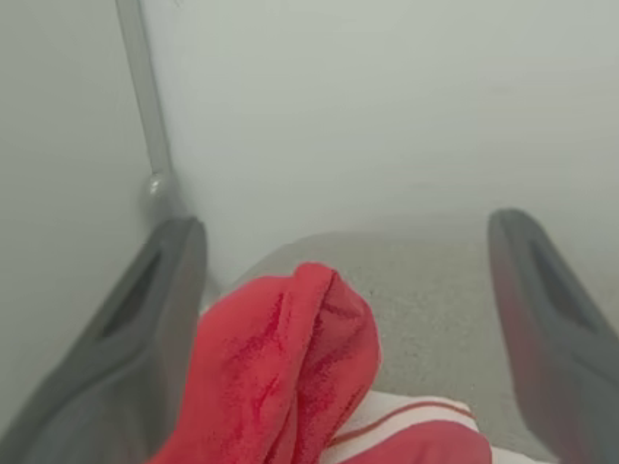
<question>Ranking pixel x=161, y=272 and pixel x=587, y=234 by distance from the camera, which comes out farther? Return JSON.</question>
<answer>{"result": "pixel x=587, y=234"}</answer>
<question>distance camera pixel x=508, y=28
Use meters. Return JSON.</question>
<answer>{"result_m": 0.539}</answer>
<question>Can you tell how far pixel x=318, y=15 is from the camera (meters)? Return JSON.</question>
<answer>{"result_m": 0.616}</answer>
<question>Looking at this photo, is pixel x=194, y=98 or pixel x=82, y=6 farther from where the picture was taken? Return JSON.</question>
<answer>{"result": "pixel x=194, y=98"}</answer>
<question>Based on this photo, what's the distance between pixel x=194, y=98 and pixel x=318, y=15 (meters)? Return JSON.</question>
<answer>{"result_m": 0.181}</answer>
